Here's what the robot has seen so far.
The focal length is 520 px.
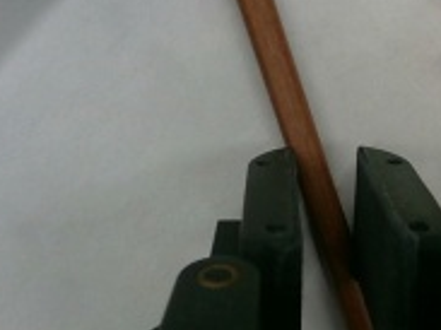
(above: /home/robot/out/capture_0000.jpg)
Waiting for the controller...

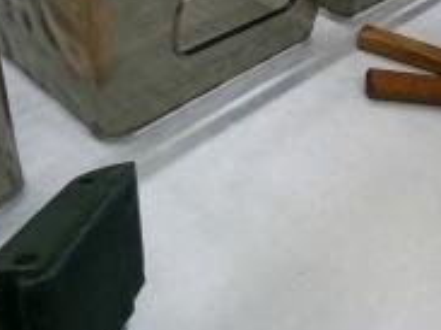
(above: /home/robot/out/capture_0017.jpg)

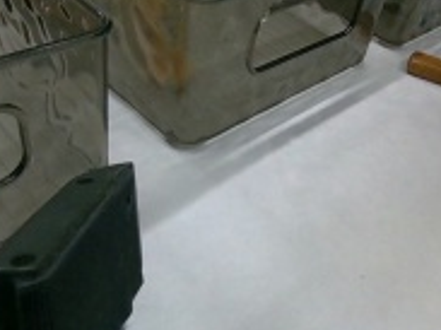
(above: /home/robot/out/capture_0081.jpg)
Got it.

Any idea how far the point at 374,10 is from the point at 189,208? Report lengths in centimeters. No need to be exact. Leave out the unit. 16
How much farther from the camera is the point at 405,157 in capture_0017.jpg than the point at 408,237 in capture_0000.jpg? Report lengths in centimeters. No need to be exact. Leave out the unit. 18
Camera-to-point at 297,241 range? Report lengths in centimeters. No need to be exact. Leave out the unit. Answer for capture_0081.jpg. 21
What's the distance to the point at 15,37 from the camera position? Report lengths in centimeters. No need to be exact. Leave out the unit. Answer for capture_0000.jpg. 12
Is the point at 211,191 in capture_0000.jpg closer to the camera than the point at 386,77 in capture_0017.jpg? Yes.
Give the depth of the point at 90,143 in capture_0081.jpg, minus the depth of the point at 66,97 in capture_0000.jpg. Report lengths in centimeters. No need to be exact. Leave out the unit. 8
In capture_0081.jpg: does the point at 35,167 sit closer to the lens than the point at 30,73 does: No.
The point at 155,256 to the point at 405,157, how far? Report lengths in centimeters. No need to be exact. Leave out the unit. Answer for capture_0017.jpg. 13
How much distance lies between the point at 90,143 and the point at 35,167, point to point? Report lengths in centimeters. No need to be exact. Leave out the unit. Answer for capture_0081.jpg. 2
